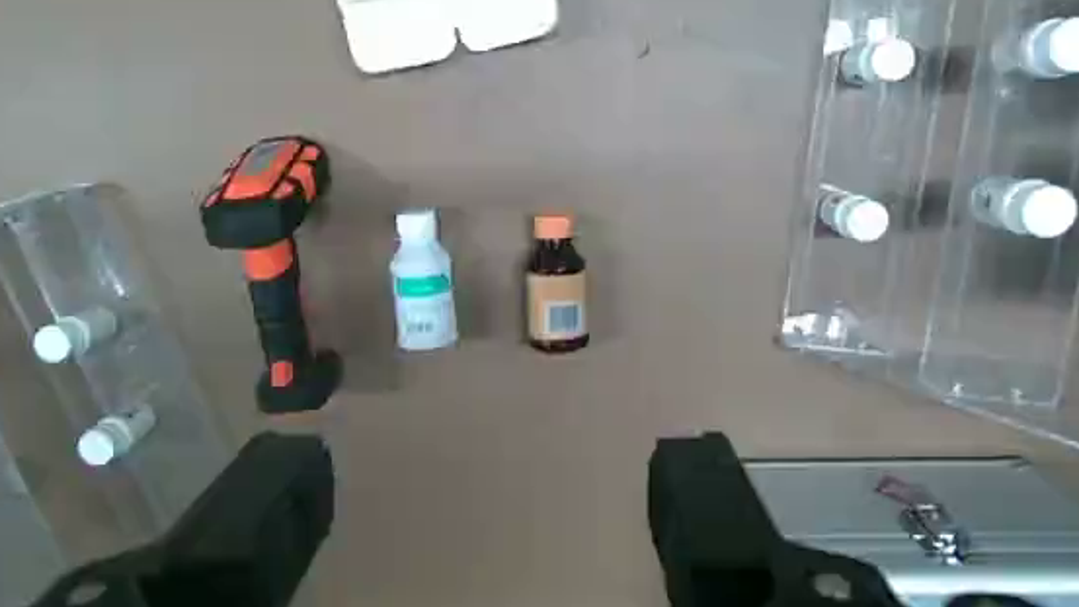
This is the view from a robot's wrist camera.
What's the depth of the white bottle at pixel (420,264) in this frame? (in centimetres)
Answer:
Approximately 53.9 centimetres.
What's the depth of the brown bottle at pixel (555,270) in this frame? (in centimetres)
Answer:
Approximately 53.7 centimetres.
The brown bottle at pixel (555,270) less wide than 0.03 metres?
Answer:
No.
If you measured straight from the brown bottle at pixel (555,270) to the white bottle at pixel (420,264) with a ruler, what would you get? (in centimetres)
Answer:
Best guess: 9.6 centimetres.
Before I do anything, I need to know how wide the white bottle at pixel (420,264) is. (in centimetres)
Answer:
About 4.2 centimetres, judging by the image.
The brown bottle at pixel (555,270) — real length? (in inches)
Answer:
I'd say 3.9 inches.
